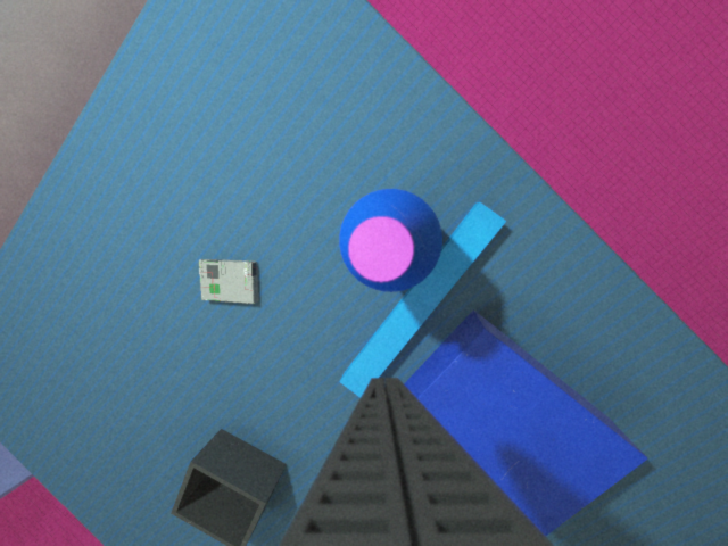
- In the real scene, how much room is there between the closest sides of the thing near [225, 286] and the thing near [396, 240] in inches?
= 5
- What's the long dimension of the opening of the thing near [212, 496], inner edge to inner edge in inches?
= 3
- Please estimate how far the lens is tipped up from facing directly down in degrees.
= 14
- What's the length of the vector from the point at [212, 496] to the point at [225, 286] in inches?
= 10
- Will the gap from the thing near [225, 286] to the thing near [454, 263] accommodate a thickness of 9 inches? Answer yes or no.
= no
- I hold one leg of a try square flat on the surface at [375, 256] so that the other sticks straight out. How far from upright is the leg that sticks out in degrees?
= 0
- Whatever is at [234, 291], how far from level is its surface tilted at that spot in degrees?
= 0
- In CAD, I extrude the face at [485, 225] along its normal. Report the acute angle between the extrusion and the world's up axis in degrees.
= 0
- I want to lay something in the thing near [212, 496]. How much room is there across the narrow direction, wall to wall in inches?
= 3
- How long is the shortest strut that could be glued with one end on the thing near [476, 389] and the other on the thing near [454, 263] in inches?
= 1
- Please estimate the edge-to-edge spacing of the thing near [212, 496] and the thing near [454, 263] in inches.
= 6
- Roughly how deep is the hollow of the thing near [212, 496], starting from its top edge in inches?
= 2
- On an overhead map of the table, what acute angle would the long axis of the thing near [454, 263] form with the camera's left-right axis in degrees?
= 55
